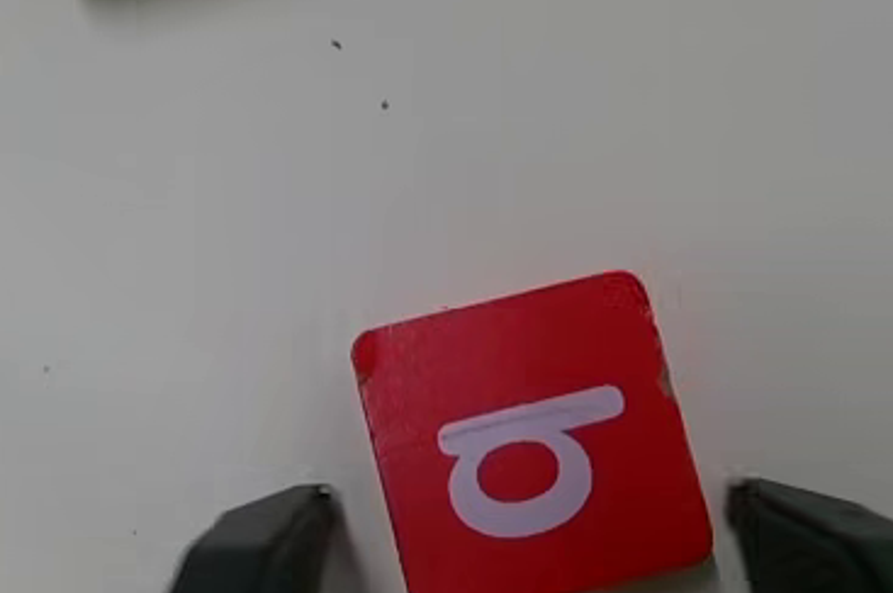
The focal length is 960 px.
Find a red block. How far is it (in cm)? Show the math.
Position in the image: (536, 467)
Edges: (382, 484), (677, 411)
Size in the image = sqrt((677 - 382)**2 + (484 - 411)**2) = 304 px
Real size ~ 3.0 cm
Distance = focal length * real size / size in the image = 960 * 3.0 / 304 = 9.5 cm
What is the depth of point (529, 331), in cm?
9.7
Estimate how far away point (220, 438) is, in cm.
10.6
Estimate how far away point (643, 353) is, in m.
0.096
